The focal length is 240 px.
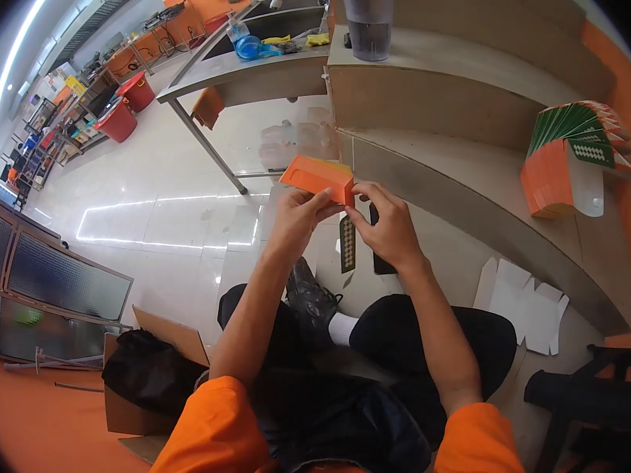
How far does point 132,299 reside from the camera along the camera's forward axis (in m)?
1.201

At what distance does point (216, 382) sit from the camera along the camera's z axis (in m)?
0.279

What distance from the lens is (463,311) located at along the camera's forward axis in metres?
0.441

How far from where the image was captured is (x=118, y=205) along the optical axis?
1649 mm

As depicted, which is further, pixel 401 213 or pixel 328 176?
pixel 328 176

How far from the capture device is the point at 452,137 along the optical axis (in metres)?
0.428

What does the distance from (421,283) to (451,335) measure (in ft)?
0.279

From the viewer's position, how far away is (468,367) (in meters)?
0.249

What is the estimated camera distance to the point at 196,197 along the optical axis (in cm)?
148.1

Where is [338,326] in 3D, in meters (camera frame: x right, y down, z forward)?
(0.052, 0.201, 0.516)

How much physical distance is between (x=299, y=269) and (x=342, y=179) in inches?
12.29

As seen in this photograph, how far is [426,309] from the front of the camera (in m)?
0.290

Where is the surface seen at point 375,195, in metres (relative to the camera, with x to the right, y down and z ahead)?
(0.077, -0.053, 0.304)

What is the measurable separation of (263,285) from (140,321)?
573mm

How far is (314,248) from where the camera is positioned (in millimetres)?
691

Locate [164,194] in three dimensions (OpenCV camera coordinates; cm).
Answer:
(-115.4, -33.2, 158.5)

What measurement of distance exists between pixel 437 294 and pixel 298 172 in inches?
10.17

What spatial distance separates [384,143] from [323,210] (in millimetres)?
205

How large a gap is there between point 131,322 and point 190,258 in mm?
643
